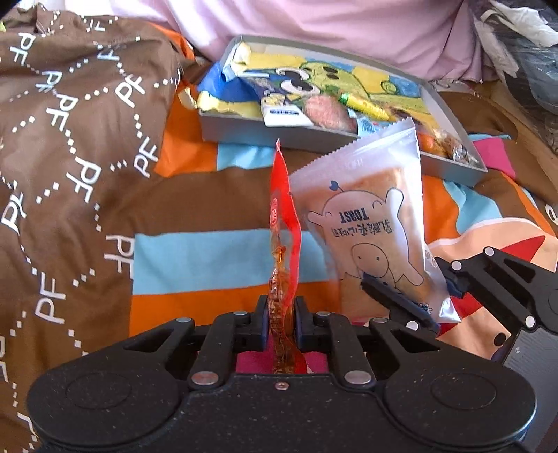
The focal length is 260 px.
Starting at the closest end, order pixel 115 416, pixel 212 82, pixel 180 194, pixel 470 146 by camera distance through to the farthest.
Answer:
pixel 115 416 → pixel 180 194 → pixel 212 82 → pixel 470 146

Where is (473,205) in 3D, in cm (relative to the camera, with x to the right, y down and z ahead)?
(24.9, -4.6, 27.1)

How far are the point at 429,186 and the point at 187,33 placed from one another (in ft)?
1.328

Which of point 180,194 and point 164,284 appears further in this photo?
point 180,194

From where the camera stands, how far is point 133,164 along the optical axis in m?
0.201

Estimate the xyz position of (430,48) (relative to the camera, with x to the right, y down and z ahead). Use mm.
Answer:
(309, -399, 364)

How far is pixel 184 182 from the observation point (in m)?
0.226

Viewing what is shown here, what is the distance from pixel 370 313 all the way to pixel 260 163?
0.170 meters

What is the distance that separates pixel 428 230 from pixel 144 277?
26.4cm

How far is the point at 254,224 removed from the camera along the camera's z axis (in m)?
0.210

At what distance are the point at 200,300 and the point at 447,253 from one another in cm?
23.3

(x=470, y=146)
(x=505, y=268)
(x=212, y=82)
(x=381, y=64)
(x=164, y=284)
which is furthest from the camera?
(x=381, y=64)

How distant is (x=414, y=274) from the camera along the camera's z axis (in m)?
0.137

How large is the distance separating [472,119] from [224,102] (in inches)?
15.20

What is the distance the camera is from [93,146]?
160mm

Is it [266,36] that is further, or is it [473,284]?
[266,36]

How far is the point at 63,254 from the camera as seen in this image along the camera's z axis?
13.6cm

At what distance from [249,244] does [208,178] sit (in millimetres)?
80

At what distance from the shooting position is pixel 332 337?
0.083 m

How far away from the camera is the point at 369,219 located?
0.460 ft

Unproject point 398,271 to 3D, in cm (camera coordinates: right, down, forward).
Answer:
(6.8, 1.8, 14.2)

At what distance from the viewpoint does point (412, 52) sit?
366mm

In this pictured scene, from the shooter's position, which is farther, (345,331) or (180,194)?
(180,194)
